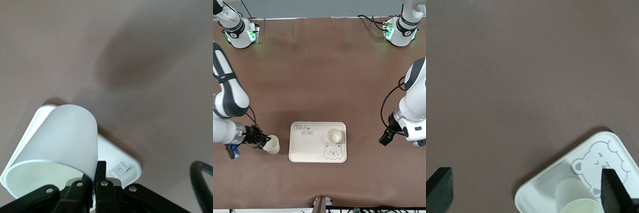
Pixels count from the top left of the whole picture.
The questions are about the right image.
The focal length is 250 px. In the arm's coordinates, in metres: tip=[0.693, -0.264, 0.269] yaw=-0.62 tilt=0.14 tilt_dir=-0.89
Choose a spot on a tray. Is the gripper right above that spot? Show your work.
Tray: at (541, 212)
Spot straight below the gripper: (515, 104)
Error right in the picture ≈ 0.038 m
Error up in the picture ≈ -0.203 m
Picture right, in the arm's axes = (cos(yaw), sin(yaw)) = (cos(-0.62), sin(-0.62)) = (0.814, -0.581)
Picture up, in the arm's axes = (-sin(yaw), cos(yaw)) = (0.581, 0.814)
Move = error right * picture right + error up * picture up = 0.038 * (0.814, -0.581) + (-0.203) * (0.581, 0.814) = (-0.087, -0.187) m
Target = tip + move = (0.693, -0.264) + (-0.087, -0.187) = (0.606, -0.451) m
Length of the move = sqrt((-0.087)^2 + (-0.187)^2) = 0.206 m
Lined up (within 0.02 m)? 0.206 >= 0.02, so no
